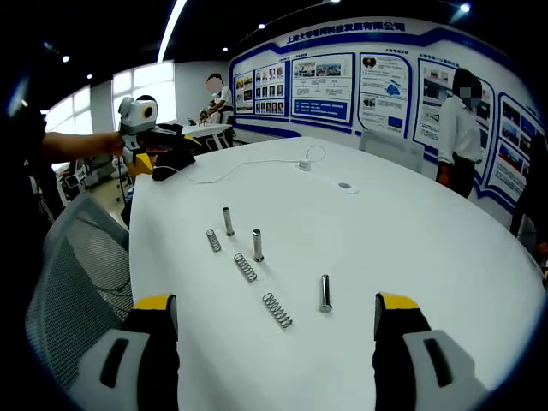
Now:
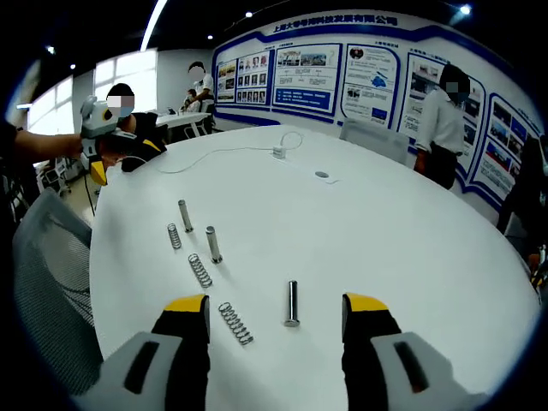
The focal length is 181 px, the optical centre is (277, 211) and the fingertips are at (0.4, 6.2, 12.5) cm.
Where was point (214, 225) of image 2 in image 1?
[259, 229]
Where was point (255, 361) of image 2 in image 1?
[294, 342]
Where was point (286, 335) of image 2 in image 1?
[320, 319]
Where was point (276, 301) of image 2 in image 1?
[312, 292]
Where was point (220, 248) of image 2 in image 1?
[262, 249]
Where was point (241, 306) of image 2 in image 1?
[281, 296]
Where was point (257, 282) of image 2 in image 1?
[294, 276]
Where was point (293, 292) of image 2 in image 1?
[325, 284]
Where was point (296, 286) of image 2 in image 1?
[328, 279]
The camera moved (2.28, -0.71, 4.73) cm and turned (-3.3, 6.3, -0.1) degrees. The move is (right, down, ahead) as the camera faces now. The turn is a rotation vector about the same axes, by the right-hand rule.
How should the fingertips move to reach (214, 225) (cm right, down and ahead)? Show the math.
Same point in image 1: (259, 229)
Lens distortion: too large to triangulate
Estimated depth ≈ 29.8 cm
Right of the camera ≈ -10.8 cm
Down from the camera ≈ 2.4 cm
From the fingertips = (right, down, depth) - fingertips = (-10.8, 2.4, 29.8) - (0.4, 6.2, 12.5) = (-11.2, -3.8, 17.3) cm
Would the fingertips close on that exact spot? no
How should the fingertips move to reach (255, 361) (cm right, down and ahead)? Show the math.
Same point in image 1: (294, 342)
Lens distortion: too large to triangulate
Estimated depth ≈ 13.4 cm
Right of the camera ≈ -2.2 cm
Down from the camera ≈ 15.1 cm
From the fingertips = (right, down, depth) - fingertips = (-2.2, 15.1, 13.4) - (0.4, 6.2, 12.5) = (-2.6, 8.9, 0.9) cm
Would the fingertips close on that exact spot? no
